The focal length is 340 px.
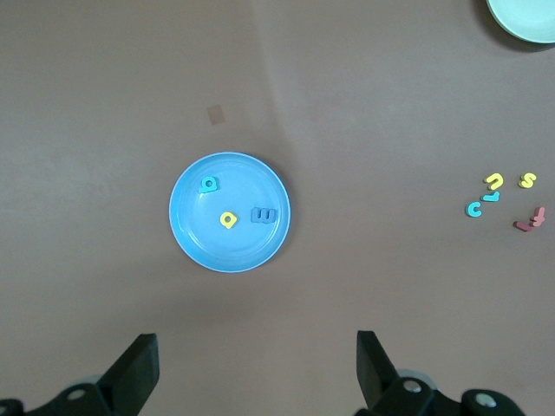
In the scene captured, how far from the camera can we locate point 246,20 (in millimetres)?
534

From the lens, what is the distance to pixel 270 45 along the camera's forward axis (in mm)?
538

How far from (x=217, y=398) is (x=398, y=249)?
0.423 metres

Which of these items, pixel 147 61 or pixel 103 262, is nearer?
pixel 147 61

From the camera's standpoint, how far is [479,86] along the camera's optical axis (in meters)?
0.539

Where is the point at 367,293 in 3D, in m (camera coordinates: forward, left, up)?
(0.582, -0.151, -0.142)

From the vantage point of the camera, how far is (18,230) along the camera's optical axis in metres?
0.581

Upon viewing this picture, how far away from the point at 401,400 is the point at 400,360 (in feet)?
1.865

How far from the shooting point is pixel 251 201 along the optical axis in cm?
56.3

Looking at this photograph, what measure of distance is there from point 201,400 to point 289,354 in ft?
0.608

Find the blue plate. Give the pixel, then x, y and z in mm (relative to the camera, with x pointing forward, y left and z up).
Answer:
(200,238), at (569, 134, -46)

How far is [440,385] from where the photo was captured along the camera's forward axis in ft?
1.964

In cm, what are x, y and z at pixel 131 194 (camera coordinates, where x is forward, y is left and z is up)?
(57.0, 25.3, 2.9)

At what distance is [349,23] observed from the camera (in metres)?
0.532

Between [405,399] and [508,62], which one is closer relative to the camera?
[405,399]

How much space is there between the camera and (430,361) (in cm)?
59.4

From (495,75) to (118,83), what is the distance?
0.614 metres
